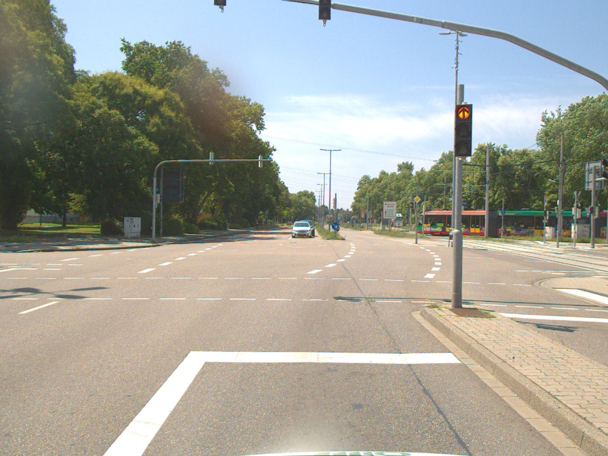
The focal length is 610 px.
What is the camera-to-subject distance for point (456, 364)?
21.3 feet

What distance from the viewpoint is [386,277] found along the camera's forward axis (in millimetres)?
16593

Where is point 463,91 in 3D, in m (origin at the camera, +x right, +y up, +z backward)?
(2.64, 2.15, -10.03)

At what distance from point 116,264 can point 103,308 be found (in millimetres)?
10974

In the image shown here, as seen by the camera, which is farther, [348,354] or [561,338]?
[561,338]

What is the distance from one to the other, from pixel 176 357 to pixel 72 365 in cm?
107

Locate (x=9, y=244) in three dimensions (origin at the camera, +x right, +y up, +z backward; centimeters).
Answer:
(-1644, -90, -3499)

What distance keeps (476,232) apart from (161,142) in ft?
139

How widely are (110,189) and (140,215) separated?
3121 mm

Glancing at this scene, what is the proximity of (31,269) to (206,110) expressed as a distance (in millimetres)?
35604

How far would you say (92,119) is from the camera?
4308cm

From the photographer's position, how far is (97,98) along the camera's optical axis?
1798 inches

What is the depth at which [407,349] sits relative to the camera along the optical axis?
7289 millimetres

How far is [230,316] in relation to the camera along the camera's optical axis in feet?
32.0

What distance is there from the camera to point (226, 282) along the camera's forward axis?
14.9m

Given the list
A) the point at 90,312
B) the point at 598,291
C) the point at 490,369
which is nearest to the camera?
the point at 490,369

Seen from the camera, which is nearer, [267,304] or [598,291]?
[267,304]

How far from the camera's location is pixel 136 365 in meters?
6.54

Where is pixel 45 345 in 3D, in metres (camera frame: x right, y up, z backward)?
(-3.13, -1.35, -7.57)

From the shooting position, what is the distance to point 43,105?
4000 cm

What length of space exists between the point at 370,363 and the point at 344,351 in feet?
2.52

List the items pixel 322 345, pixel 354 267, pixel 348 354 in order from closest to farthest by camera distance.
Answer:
pixel 348 354 → pixel 322 345 → pixel 354 267

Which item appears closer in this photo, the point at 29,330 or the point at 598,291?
the point at 29,330
